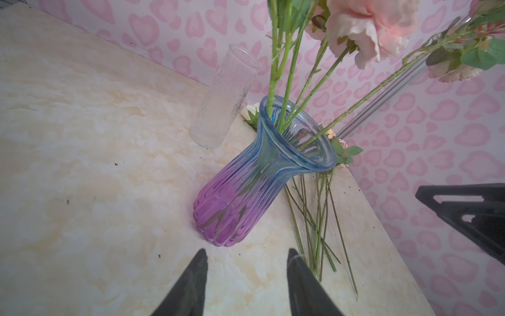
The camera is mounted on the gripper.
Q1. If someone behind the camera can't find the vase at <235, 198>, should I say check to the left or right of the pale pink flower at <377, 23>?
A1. left

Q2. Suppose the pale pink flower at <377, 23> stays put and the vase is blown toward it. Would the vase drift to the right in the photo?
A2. yes

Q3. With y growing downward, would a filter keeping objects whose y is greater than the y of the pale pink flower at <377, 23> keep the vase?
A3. yes

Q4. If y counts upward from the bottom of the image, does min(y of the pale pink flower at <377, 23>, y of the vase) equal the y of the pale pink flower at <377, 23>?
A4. no

